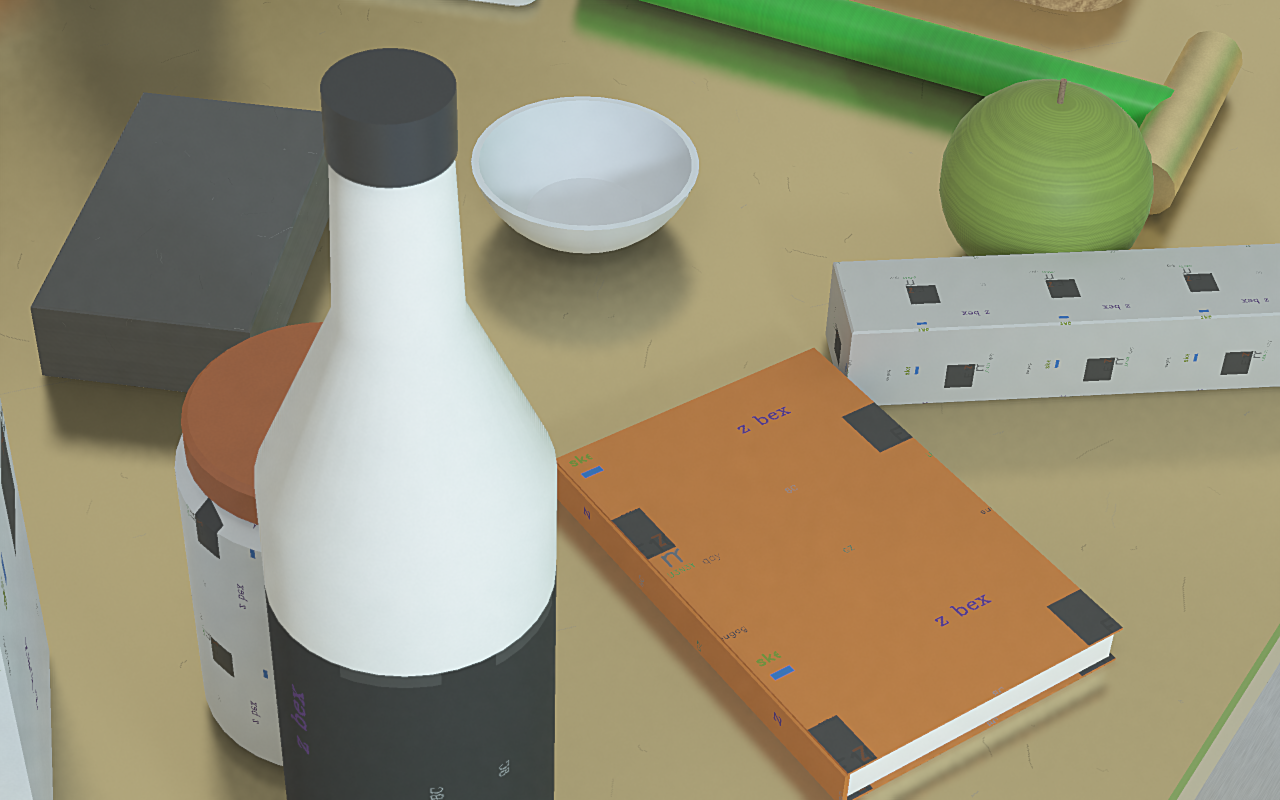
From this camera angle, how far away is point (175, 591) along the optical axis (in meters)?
0.83

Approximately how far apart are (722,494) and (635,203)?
188 millimetres

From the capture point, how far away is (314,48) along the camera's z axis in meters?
1.08

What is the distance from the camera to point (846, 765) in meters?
0.76

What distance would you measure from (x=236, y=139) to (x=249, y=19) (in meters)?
0.15

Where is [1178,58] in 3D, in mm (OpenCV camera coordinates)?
(237, -150, 1062)

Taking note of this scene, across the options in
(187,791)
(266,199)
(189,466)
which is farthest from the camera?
(266,199)

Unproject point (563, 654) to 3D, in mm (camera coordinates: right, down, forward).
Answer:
(-26, 86, 812)

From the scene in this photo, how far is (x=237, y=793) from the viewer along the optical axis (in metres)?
0.76

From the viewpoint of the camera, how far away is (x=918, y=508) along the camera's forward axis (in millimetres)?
847

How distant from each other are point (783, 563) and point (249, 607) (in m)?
0.20

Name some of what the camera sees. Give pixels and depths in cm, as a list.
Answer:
- bottle (406, 487): 57.2 cm
- box (185, 242): 91.8 cm

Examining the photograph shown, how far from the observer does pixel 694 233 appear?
3.242 feet

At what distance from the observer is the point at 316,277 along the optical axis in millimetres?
959

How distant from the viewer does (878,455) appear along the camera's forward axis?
2.844 feet

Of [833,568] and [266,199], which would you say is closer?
[833,568]

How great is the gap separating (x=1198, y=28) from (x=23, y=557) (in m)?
0.62

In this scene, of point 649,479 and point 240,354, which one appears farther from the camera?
point 649,479
